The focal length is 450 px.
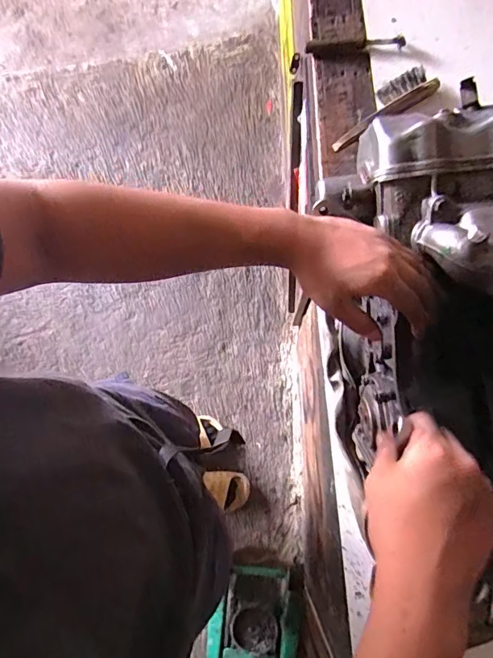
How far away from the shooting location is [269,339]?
1377 millimetres

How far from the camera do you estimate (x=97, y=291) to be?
1.48 metres

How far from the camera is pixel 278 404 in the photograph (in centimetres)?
133.7

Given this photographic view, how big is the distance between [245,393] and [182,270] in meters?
0.97

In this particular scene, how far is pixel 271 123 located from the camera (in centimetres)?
152.6

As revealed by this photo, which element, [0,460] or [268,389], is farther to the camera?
[268,389]

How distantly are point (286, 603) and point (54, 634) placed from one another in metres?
1.11

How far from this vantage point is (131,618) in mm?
283

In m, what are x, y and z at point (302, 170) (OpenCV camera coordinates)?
(0.124, -0.351, 1.007)

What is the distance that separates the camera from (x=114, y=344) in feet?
4.57

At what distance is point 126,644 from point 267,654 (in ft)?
3.10

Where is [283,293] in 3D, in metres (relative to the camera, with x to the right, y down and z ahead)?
(0.114, -0.112, 1.416)

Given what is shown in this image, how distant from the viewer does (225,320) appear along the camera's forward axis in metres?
1.42

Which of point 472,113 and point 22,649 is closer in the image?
point 22,649

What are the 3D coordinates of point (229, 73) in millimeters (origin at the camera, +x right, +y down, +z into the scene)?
(-60, -883, 1573)

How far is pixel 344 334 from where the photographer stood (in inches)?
25.58

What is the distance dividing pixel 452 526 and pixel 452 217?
0.878 feet

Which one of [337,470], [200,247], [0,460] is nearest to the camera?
[0,460]

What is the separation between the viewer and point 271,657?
103.8cm

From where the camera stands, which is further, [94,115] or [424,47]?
[94,115]

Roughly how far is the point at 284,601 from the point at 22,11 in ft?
7.46

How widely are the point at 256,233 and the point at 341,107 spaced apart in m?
0.53

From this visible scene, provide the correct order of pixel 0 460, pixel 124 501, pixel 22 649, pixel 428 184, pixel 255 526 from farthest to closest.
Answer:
pixel 255 526
pixel 428 184
pixel 124 501
pixel 0 460
pixel 22 649
